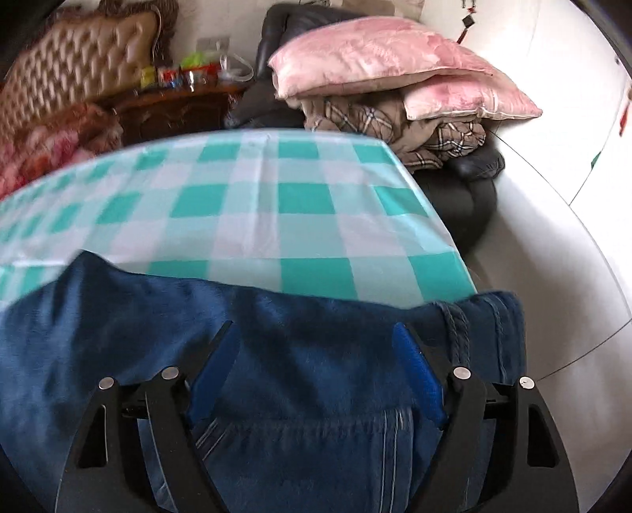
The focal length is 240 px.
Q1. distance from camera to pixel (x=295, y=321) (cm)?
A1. Approx. 13.3 centimetres

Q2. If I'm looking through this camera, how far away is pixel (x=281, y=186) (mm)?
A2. Approx. 253 millimetres

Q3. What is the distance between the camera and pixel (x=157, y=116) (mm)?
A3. Approx. 669 millimetres

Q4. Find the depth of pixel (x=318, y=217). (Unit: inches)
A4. Approx. 8.9 inches

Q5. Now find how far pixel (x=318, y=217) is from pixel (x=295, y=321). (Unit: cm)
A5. Approx. 12.2 centimetres

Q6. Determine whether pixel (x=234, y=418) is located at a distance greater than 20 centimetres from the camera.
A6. No

